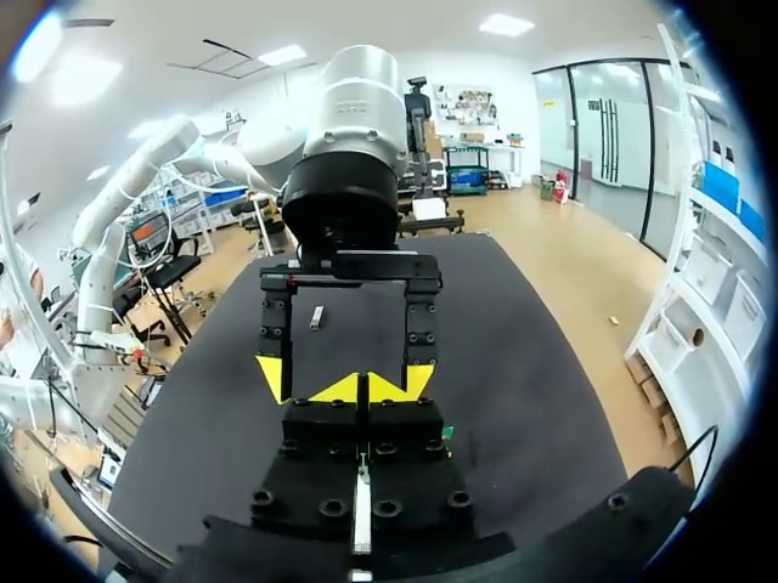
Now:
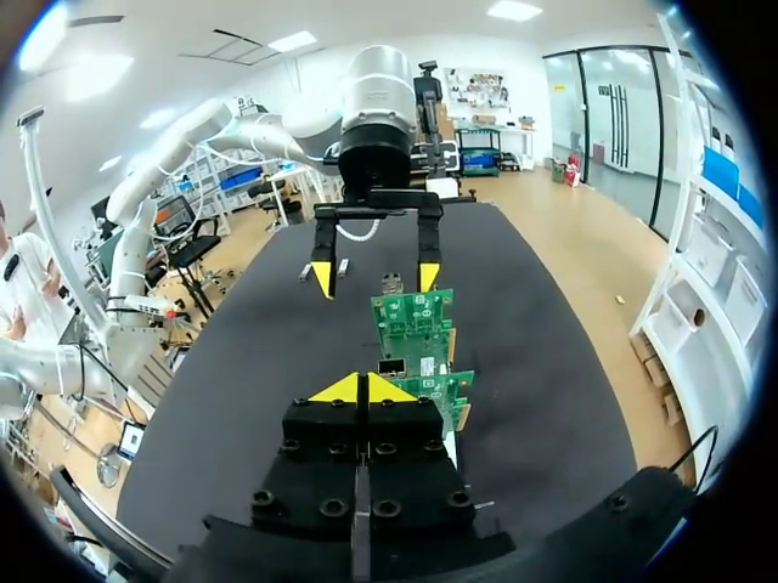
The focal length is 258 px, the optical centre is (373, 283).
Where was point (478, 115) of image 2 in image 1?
[466, 133]
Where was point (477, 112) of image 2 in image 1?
[465, 130]
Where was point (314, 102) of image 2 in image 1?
[276, 117]
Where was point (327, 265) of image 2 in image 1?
[278, 357]
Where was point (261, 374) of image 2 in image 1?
[224, 448]
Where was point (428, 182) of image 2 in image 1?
[415, 203]
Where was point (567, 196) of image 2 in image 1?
[555, 213]
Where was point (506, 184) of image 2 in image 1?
[494, 202]
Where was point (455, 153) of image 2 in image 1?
[442, 172]
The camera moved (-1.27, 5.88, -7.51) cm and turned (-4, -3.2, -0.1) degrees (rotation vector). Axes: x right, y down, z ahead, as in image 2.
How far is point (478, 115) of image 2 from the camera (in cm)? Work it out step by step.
Same point in image 1: (466, 133)
Lens distortion: too large to triangulate
Estimated depth ≈ 302.1 cm
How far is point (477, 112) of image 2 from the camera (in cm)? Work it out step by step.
Same point in image 1: (465, 130)
Lens distortion: too large to triangulate
Estimated depth ≈ 300.4 cm
